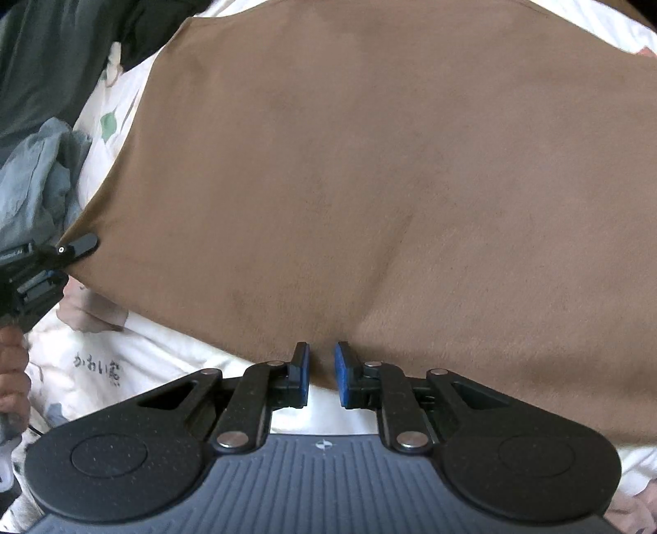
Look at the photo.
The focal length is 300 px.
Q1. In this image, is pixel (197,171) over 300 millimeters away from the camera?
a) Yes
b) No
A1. b

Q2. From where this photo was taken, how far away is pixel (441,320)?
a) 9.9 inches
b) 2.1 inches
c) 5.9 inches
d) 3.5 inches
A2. c

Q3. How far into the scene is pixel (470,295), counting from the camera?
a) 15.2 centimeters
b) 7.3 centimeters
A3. a

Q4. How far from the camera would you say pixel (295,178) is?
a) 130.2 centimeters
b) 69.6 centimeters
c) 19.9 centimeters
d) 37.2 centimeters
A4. c

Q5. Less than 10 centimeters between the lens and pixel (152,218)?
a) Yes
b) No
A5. b

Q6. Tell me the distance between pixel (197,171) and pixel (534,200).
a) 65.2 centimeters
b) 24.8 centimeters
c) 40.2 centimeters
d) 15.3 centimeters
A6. b

